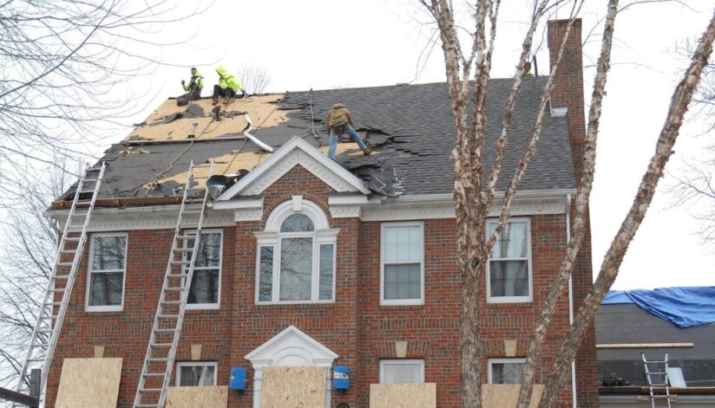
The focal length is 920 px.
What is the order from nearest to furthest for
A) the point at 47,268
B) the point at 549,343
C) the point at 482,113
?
the point at 482,113 → the point at 549,343 → the point at 47,268

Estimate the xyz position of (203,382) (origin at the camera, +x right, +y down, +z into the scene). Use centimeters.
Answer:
(-301, 349, 1805)

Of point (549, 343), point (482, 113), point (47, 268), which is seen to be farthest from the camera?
point (47, 268)

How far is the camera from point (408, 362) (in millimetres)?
17250

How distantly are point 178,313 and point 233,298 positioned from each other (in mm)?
1209

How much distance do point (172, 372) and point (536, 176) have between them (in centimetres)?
800

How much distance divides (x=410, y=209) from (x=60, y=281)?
7.89 m

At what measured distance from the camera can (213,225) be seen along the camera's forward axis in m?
18.8

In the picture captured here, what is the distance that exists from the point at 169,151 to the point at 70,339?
4.85 m

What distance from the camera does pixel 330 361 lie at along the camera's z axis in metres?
17.0

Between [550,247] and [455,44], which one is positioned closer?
[455,44]

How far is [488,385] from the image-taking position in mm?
16375

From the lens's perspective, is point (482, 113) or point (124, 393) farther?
point (124, 393)

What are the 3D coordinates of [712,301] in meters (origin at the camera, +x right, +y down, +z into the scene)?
(8.73, 2.39, 22.70)

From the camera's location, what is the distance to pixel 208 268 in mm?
18625

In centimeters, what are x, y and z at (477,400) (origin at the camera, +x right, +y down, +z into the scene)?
(144, 236, 1108)

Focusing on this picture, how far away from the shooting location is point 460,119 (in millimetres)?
11906

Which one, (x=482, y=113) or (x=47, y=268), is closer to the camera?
(x=482, y=113)

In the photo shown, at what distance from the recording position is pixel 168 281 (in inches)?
714

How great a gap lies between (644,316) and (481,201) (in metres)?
12.3

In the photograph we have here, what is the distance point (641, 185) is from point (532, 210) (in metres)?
6.53

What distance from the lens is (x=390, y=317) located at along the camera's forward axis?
57.3 feet

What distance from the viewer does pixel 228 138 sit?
2103 centimetres
